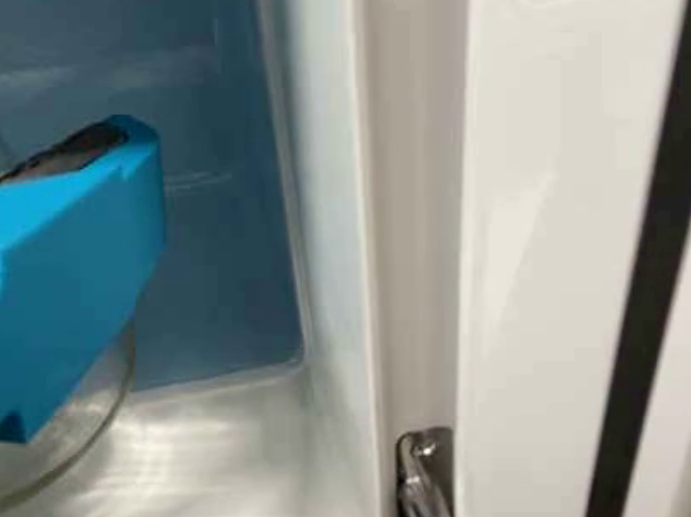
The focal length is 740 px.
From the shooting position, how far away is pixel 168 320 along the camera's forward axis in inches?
9.25

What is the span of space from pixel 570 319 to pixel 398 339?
0.040m

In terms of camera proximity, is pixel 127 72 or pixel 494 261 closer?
pixel 494 261

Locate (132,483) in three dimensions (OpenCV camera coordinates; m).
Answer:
(-0.060, 0.064, 0.210)

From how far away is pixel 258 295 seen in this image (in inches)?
9.30

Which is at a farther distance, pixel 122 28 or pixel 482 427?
pixel 122 28

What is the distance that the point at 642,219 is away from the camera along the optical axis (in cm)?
8.9

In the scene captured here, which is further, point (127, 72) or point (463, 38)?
point (127, 72)

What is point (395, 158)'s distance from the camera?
116 millimetres

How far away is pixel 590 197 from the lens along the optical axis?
93mm

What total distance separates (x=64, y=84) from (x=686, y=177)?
0.546ft

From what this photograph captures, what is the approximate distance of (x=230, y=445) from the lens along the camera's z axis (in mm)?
218

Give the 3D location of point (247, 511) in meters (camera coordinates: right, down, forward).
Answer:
(-0.026, 0.068, 0.200)

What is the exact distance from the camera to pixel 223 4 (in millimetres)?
196

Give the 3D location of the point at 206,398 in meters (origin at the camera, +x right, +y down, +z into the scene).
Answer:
(-0.044, 0.044, 0.233)

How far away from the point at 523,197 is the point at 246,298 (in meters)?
0.147

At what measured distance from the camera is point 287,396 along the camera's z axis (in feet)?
0.759

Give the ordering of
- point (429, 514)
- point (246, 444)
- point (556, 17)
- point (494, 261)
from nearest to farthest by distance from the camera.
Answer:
point (556, 17) < point (494, 261) < point (429, 514) < point (246, 444)

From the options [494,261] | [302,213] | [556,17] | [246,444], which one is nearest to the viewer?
[556,17]

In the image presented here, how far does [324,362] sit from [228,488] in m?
0.045

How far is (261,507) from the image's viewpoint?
0.658 ft
